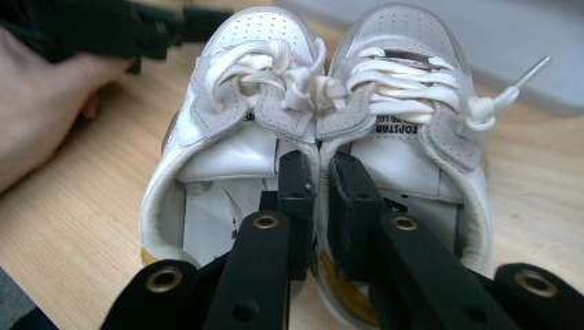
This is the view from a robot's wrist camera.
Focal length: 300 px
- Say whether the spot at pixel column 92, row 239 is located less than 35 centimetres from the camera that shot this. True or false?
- True
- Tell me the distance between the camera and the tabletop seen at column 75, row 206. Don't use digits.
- Twenty-one centimetres
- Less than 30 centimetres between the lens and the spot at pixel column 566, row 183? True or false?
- True
